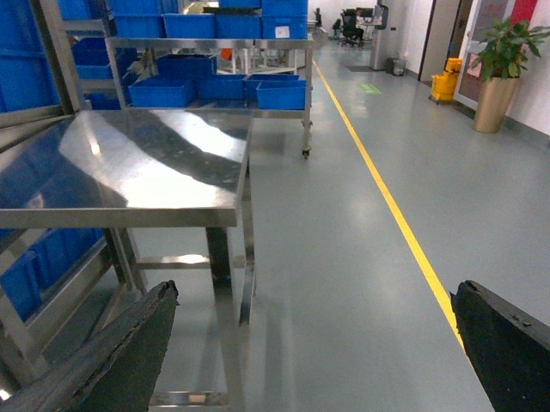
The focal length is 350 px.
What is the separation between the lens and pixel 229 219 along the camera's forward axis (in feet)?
1.87

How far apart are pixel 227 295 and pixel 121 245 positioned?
31.67 inches

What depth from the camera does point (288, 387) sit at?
1.12 meters

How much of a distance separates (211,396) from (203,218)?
586 millimetres

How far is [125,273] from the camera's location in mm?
1406

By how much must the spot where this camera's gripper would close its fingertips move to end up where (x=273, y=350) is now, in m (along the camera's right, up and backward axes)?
(-0.036, -0.475, -1.143)

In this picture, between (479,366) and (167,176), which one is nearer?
(479,366)

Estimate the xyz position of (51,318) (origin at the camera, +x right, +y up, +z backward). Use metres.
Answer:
(-0.688, -0.318, -1.029)

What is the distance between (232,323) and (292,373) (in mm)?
562

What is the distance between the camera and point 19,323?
73.9 centimetres

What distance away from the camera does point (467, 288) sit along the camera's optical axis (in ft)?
0.31

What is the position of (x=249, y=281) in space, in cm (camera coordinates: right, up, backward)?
(-11.7, -25.3, -128.1)

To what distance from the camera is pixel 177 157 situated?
756 mm

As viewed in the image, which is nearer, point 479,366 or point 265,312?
point 479,366

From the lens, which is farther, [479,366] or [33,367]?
[33,367]

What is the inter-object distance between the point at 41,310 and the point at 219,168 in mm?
748

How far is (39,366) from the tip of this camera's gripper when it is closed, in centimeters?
97.9

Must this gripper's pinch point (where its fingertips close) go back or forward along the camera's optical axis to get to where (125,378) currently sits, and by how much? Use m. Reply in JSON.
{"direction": "back", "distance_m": 0.028}

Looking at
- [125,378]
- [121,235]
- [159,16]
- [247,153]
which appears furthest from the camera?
[159,16]

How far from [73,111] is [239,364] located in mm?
898

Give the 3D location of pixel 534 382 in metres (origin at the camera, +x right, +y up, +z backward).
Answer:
(0.054, -0.036, -0.073)

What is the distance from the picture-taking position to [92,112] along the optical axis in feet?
3.46

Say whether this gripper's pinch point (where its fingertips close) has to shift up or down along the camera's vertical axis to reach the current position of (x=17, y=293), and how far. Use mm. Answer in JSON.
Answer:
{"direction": "down", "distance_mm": 197}

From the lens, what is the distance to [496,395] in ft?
0.28

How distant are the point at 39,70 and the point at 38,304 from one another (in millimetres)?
692

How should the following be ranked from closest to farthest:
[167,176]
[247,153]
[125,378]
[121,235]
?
[125,378], [167,176], [247,153], [121,235]

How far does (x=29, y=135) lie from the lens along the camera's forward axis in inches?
34.28
